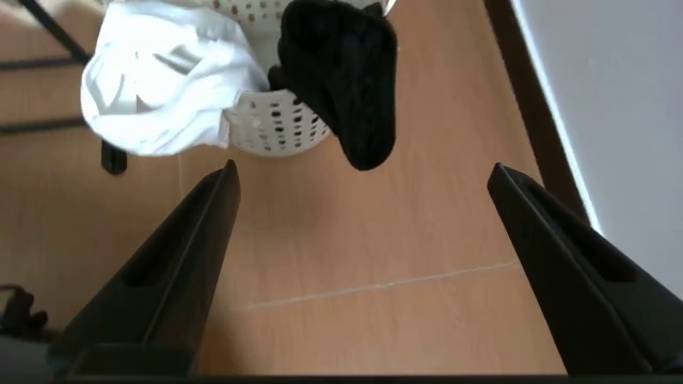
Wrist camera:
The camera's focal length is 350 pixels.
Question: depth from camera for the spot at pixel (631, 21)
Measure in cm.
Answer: approximately 59.5 cm

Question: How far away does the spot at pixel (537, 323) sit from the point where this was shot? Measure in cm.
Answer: approximately 72.5 cm

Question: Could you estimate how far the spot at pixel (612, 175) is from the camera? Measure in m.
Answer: approximately 0.673 m

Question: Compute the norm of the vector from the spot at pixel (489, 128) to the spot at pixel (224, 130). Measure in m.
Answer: approximately 0.657 m

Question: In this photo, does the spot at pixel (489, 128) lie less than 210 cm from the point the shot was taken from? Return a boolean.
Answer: true

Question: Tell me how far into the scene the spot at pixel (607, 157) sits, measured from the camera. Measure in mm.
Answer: approximately 678 mm

